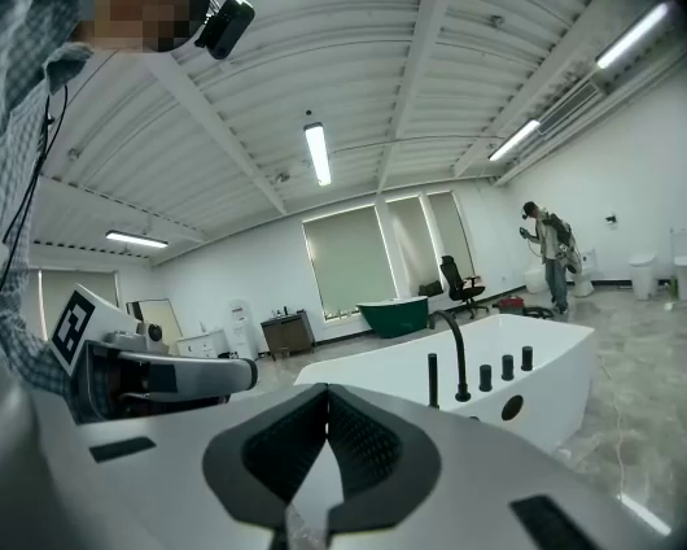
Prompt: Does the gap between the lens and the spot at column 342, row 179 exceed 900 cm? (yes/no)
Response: no

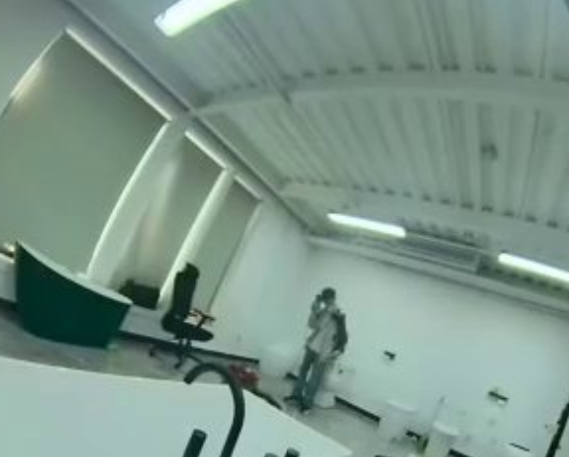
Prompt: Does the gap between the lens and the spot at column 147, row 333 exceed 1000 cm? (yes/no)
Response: no

